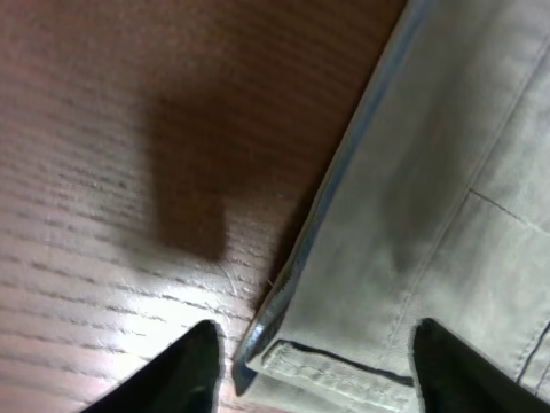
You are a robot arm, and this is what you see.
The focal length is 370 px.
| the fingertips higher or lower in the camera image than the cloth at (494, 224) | lower |
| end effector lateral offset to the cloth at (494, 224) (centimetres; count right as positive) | +6 |
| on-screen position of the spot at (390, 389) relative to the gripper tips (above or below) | below |
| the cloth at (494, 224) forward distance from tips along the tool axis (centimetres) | 3 |
